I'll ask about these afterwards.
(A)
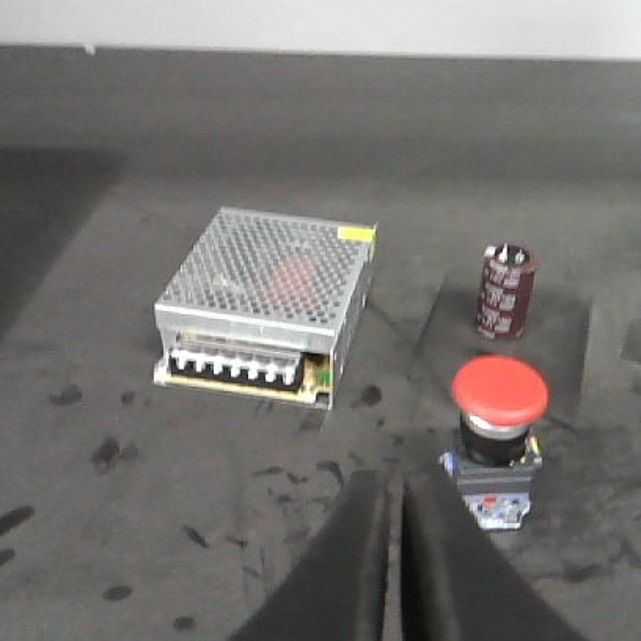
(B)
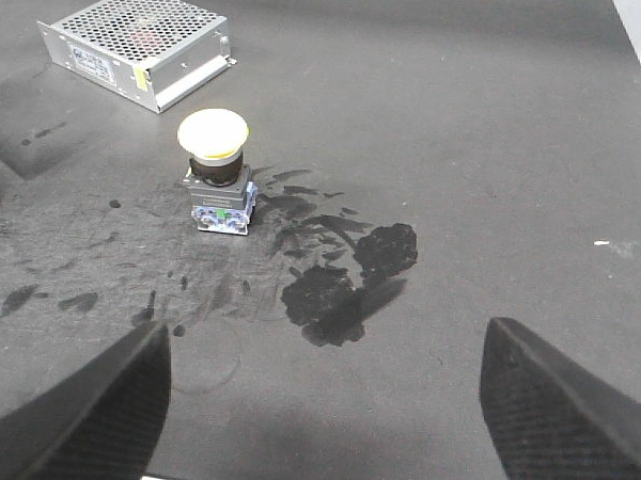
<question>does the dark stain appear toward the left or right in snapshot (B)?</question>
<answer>Left.</answer>
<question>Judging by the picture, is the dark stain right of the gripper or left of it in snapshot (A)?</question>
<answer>Left.</answer>
